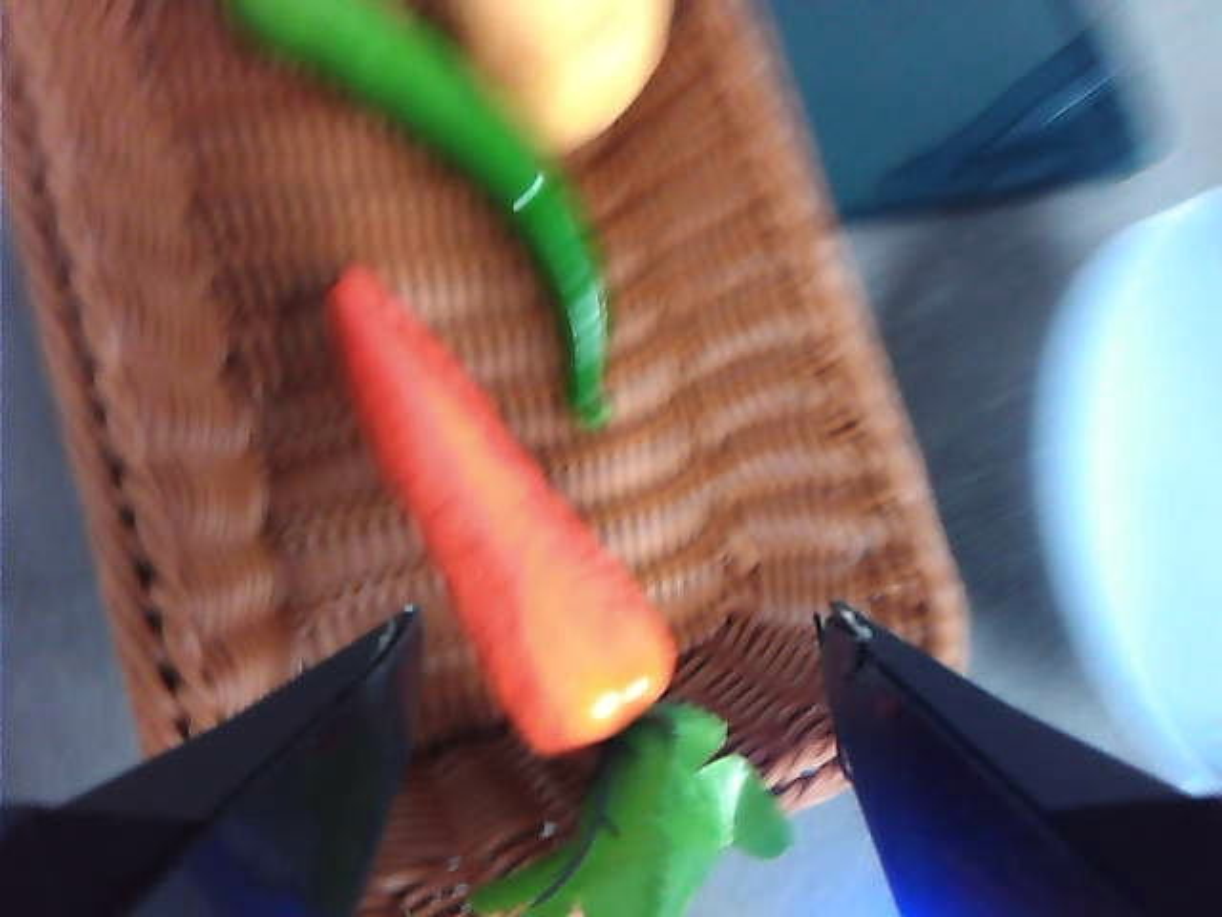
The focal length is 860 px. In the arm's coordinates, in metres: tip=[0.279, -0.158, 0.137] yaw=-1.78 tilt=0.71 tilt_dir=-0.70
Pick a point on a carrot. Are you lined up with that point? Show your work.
Carrot: at (487, 526)
Spot straight below the gripper: (516, 651)
Error right in the picture ≈ -0.005 m
Error up in the picture ≈ 0.030 m
Picture right, in the arm's axes = (cos(yaw), sin(yaw)) = (cos(-1.78), sin(-1.78)) = (-0.208, -0.978)
Picture up, in the arm's axes = (-sin(yaw), cos(yaw)) = (0.978, -0.208)
Move = error right · picture right + error up · picture up = -0.005 · (-0.208, -0.978) + 0.030 · (0.978, -0.208) = (0.030, -0.001) m
New position = tip + move = (0.279, -0.158) + (0.030, -0.001) = (0.309, -0.159) m
Distance to move = √(0.030² + (-0.001)²) = 0.030 m
Lined up (within 0.02 m)? 0.030 ≥ 0.02, so no
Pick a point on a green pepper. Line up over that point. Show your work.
Green pepper: at (478, 163)
Spot straight below the gripper: (516, 651)
Error right in the picture ≈ -0.007 m
Error up in the picture ≈ 0.136 m
Picture right, in the arm's axes = (cos(yaw), sin(yaw)) = (cos(-1.78), sin(-1.78)) = (-0.208, -0.978)
Picture up, in the arm's axes = (-sin(yaw), cos(yaw)) = (0.978, -0.208)
Move = error right · picture right + error up · picture up = -0.007 · (-0.208, -0.978) + 0.136 · (0.978, -0.208) = (0.134, -0.021) m
New position = tip + move = (0.279, -0.158) + (0.134, -0.021) = (0.413, -0.179) m
Distance to move = √(0.134² + (-0.021)²) = 0.136 m
Lined up to begin with (within 0.02 m)? 0.136 ≥ 0.02, so no
